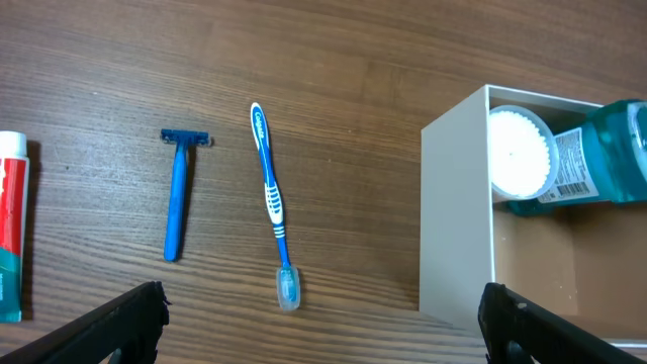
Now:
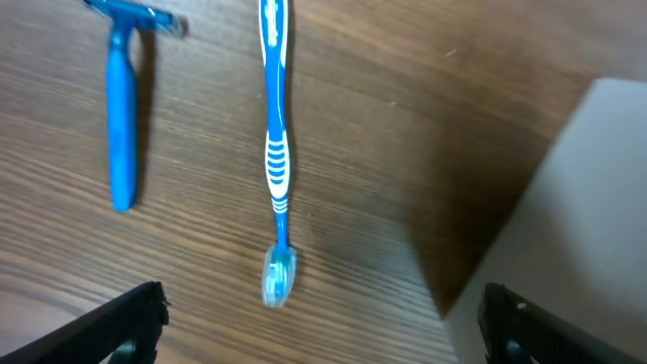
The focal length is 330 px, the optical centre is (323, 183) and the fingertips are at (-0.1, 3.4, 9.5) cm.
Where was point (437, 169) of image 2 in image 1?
[367, 191]
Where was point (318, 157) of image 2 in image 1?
[297, 198]
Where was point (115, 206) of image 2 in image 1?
[166, 260]
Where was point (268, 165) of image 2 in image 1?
[268, 202]
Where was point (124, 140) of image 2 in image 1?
[178, 203]
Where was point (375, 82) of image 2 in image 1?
[317, 151]
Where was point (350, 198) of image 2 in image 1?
[322, 221]
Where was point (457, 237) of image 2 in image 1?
[397, 234]
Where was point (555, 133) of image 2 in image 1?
[419, 160]
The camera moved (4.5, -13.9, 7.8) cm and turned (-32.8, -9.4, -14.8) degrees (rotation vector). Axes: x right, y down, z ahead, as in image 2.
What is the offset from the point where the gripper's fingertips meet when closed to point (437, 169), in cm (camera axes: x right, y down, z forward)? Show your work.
Match in image 1: (367, 191)
Lens distortion: small
With the camera's turn undone = (367, 191) rotated by (32.8, 9.4, 14.8) degrees = (461, 2)
Shift in y = 2 - 169 = -167 px
Pixels from centre = 2 - 183 = -181 px
Depth = (focal length · move down - pixels from centre · move ahead) / shift = (330 · (-13.9) - (-181) · 7.8) / (-167) = (-4587 - (-1411.8)) / (-167) = -3175.2 / (-167) = 19.0 cm
Right of the camera = (x - centre x) · depth / focal length = (437 - 323) · 19.0 / 330 = 6.6 cm
Down from the camera = (y - centre y) · depth / focal length = (169 - 183) · 19.0 / 330 = -0.8 cm
Offset = (right, down, depth) - fingertips = (6.6, -0.8, 19.0) - (-0.1, 3.4, 9.5) = (6.7, -4.2, 9.5) cm
If I closed now, would that point be between the fingertips? no
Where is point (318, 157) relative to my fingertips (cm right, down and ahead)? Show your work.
Match in image 1: (297, 198)
Lens distortion: small
With the camera's turn undone = (297, 198) rotated by (32.8, 9.4, 14.8) degrees = (377, -8)
Shift in y = -8 - 157 = -165 px
Pixels from centre = -8 - 183 = -191 px
Depth = (focal length · move down - pixels from centre · move ahead) / shift = (330 · (-13.9) - (-191) · 7.8) / (-165) = (-4587 - (-1489.8)) / (-165) = -3097.2 / (-165) = 18.8 cm
Right of the camera = (x - centre x) · depth / focal length = (318 - 323) · 18.8 / 330 = -0.3 cm
Down from the camera = (y - centre y) · depth / focal length = (157 - 183) · 18.8 / 330 = -1.5 cm
Offset = (right, down, depth) - fingertips = (-0.3, -1.5, 18.8) - (-0.1, 3.4, 9.5) = (-0.2, -4.9, 9.3) cm
If I closed now, would that point be between the fingertips? no
